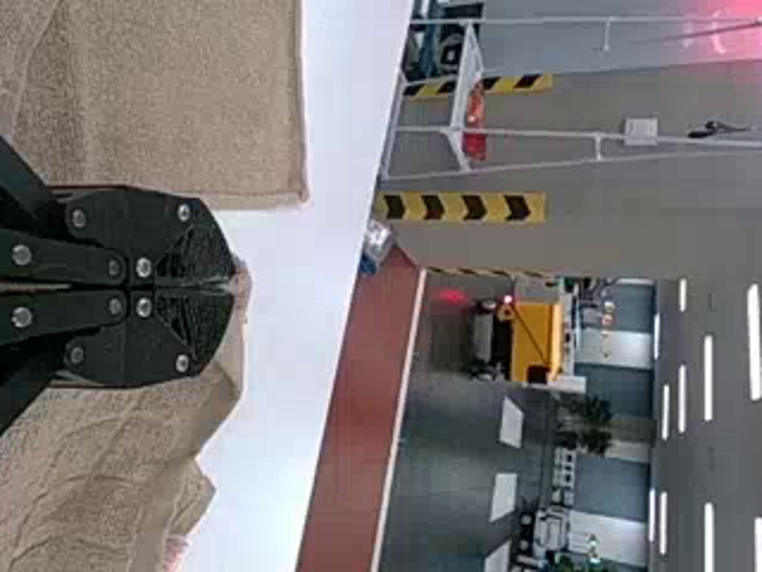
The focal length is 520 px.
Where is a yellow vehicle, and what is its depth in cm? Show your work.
Location: (517, 327)
Endpoints: (515, 379), (521, 300)
Size in pixels = √((521 − 515)² + (379 − 300)²) = 79 px
Actual size ≈ 69.9 cm
Distance from the camera = focal length × actual size ÷ size in pixels = 520 × 69.9 ÷ 79 = 460.1 cm
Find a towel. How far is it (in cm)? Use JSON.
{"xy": [139, 94], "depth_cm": 26.8}
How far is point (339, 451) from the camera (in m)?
2.357
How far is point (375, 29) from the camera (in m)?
0.534
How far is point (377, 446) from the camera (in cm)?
277.9
